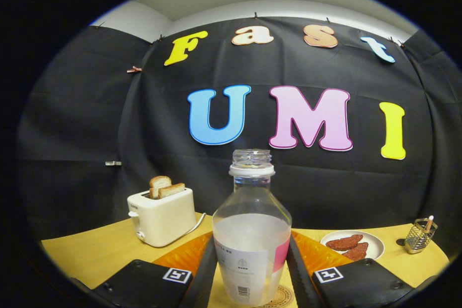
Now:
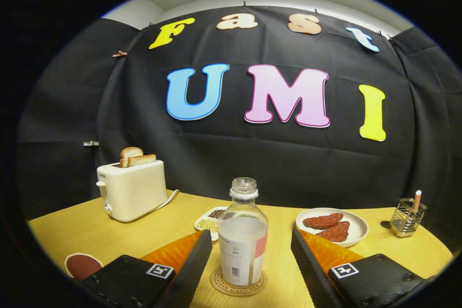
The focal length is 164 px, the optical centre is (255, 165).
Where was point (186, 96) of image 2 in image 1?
[209, 119]
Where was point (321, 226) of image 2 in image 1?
[342, 248]
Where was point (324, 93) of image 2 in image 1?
[346, 115]
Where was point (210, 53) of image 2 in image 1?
[229, 72]
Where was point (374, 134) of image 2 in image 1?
[395, 153]
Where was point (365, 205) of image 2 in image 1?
[385, 224]
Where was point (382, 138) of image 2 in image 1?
[402, 156]
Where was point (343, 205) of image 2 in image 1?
[364, 226]
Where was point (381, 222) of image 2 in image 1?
[397, 240]
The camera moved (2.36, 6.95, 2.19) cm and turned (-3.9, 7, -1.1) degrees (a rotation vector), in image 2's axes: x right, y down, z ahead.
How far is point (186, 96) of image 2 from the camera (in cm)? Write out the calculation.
Match in image 1: (209, 119)
Lens distortion: too large to triangulate
Depth ~ 64.8 cm
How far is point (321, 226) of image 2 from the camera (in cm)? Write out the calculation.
Match in image 1: (342, 248)
Lens distortion: too large to triangulate
Depth ~ 37.7 cm
